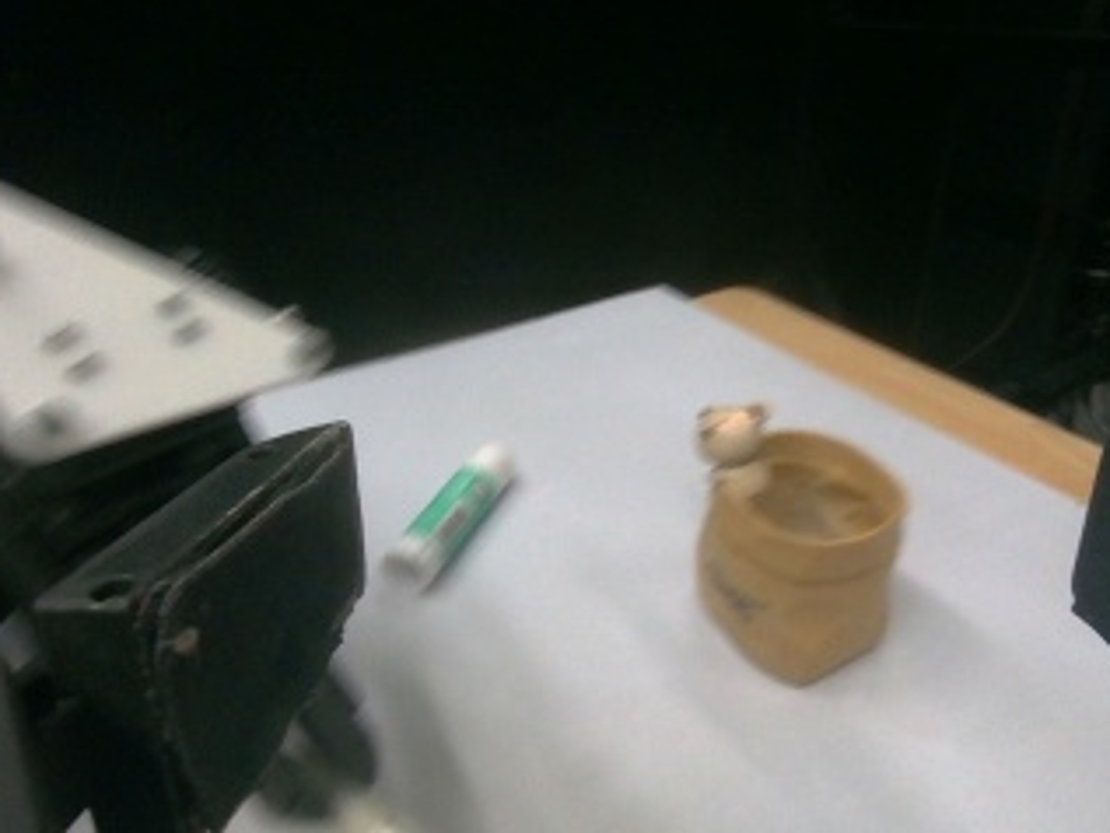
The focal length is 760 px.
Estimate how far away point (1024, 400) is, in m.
1.627
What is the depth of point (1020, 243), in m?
1.418
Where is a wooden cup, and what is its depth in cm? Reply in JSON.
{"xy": [800, 554], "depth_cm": 27.4}
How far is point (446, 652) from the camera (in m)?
0.330
